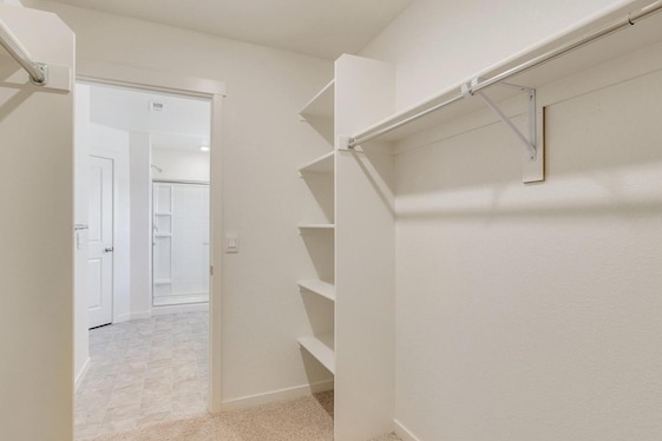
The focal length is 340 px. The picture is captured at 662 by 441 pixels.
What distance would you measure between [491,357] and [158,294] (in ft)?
16.3

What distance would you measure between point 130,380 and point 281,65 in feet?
8.67

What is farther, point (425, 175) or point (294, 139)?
point (294, 139)

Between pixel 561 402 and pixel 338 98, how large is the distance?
1.62 metres

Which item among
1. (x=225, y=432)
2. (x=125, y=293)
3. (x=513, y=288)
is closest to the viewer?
(x=513, y=288)

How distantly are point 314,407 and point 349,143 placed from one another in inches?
67.1

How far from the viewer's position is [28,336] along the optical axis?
41.9 inches

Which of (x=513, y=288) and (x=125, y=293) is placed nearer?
(x=513, y=288)

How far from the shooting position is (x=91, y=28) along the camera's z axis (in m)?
1.91

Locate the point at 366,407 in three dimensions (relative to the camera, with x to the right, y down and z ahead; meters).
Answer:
(0.19, 1.03, 1.87)

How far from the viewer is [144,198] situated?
4458 millimetres

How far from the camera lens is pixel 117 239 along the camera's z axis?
13.8 feet

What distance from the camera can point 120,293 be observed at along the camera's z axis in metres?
4.21

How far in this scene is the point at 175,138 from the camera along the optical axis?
4625 mm

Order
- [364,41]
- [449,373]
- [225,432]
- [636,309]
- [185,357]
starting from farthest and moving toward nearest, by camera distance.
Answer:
[185,357], [364,41], [225,432], [449,373], [636,309]

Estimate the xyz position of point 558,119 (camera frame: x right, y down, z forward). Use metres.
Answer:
(0.76, -0.34, 1.16)

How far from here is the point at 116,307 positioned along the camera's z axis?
414cm

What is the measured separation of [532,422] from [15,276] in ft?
5.96

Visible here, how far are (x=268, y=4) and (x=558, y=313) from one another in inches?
79.5

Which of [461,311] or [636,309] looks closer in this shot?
[636,309]

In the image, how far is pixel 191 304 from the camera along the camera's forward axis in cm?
498

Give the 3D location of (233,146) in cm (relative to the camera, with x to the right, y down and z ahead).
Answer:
(-65, -48, 222)

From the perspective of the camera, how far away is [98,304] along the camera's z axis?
3.90 meters
